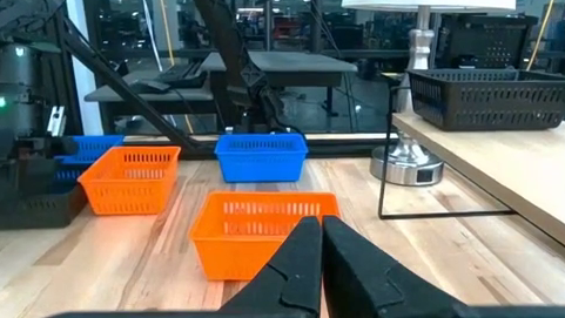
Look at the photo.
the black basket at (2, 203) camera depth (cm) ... 47.1
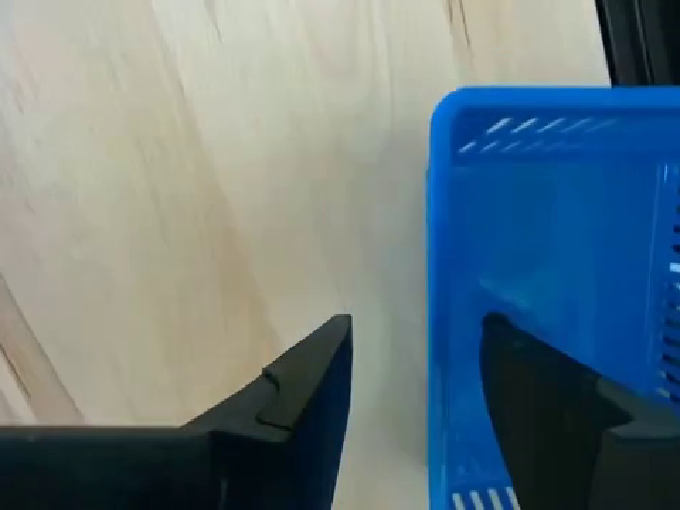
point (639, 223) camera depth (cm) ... 17.0
